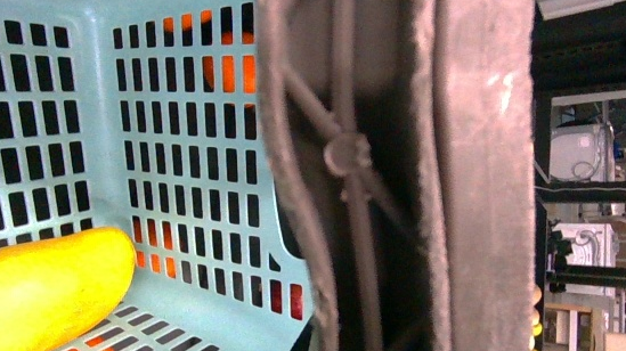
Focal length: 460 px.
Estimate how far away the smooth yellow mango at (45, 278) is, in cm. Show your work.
True span ≈ 6.4 cm
Edges: (37, 241), (61, 345)
Span in the image = √((61 - 37)² + (345 - 241)²) = 107 px
Depth = focal length · true span / span in the image = 460 · 6.4 / 107 = 27.5 cm
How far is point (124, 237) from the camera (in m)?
0.314
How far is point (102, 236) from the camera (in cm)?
30.0
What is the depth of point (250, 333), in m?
0.295
